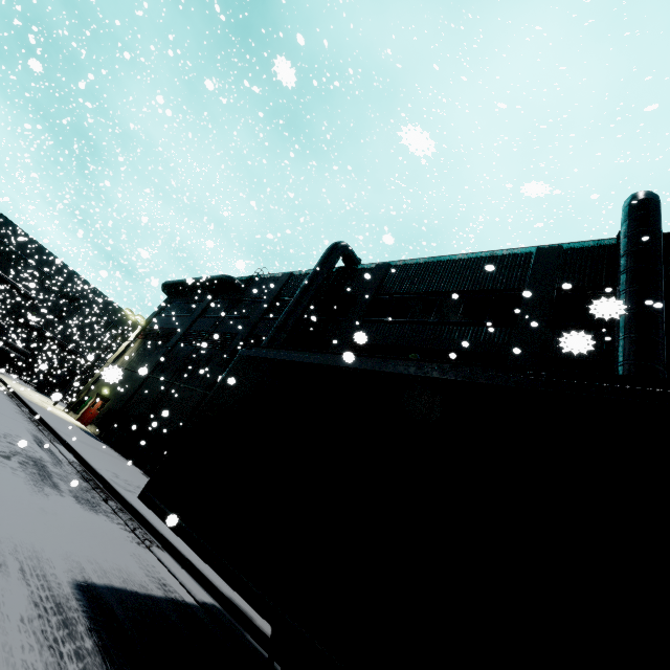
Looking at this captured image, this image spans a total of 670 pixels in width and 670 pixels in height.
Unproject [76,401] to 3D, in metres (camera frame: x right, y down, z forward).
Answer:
(-21.32, 5.49, 27.67)

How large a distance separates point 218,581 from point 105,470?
7874 mm

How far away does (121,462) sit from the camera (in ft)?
54.2

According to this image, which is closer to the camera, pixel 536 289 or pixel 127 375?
pixel 536 289

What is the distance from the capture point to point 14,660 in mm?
2822

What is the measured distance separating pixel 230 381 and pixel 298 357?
1.10m

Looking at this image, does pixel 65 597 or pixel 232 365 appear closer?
pixel 65 597

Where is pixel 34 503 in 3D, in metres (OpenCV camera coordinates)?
(-5.73, 3.20, 6.38)

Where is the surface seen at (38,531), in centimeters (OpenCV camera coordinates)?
(-474, 314, 535)

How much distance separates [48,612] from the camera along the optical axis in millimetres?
3607

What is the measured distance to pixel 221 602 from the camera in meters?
6.19

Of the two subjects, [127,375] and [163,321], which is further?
[163,321]

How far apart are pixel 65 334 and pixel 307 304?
4728cm

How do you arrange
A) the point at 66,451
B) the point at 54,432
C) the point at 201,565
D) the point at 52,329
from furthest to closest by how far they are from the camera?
the point at 52,329
the point at 54,432
the point at 66,451
the point at 201,565

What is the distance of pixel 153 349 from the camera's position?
2739cm

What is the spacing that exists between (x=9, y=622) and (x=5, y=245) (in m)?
57.2

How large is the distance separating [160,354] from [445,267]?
69.9 feet

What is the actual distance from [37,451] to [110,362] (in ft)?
71.1

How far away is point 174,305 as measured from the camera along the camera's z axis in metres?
32.1

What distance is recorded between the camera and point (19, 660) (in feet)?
9.39

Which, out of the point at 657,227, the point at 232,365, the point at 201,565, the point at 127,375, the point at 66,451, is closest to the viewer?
the point at 232,365

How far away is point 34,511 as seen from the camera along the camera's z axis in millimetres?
5992

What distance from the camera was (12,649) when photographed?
2.92 metres
